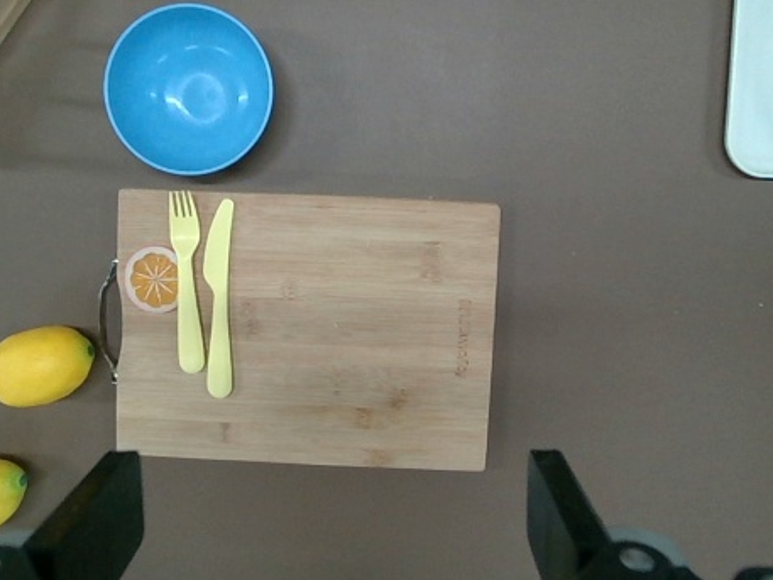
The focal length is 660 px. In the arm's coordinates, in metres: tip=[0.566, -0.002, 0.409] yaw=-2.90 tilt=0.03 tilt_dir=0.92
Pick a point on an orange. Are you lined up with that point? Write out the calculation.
Orange: at (153, 268)
Where the gripper would land: (376, 239)
Gap right in the picture ~ -0.193 m
Gap up in the picture ~ -0.020 m
Picture right, in the arm's axes = (cos(yaw), sin(yaw)) = (cos(-2.90), sin(-2.90)) = (-0.971, -0.239)
Picture up, in the arm's axes = (-sin(yaw), cos(yaw)) = (0.239, -0.971)
Move = gap right * picture right + gap up * picture up = -0.193 * (-0.971, -0.239) + (-0.020) * (0.239, -0.971) = (0.183, 0.066) m
Goal = tip + move = (0.566, -0.002) + (0.183, 0.066) = (0.749, 0.064) m
Length of the move = sqrt(0.183**2 + 0.066**2) = 0.195 m
Lined up (within 0.02 m)? 0.195 >= 0.02, so no
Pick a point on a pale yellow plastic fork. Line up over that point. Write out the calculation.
Pale yellow plastic fork: at (181, 205)
Where the gripper would land: (376, 239)
Gap right in the picture ~ -0.166 m
Gap up in the picture ~ 0.033 m
Picture right, in the arm's axes = (cos(yaw), sin(yaw)) = (cos(-2.90), sin(-2.90)) = (-0.971, -0.239)
Picture up, in the arm's axes = (-sin(yaw), cos(yaw)) = (0.239, -0.971)
Move = gap right * picture right + gap up * picture up = -0.166 * (-0.971, -0.239) + 0.033 * (0.239, -0.971) = (0.169, 0.008) m
Goal = tip + move = (0.566, -0.002) + (0.169, 0.008) = (0.735, 0.006) m
Length of the move = sqrt(0.169**2 + 0.008**2) = 0.169 m
Already lined up (within 0.02 m)? 0.169 >= 0.02, so no
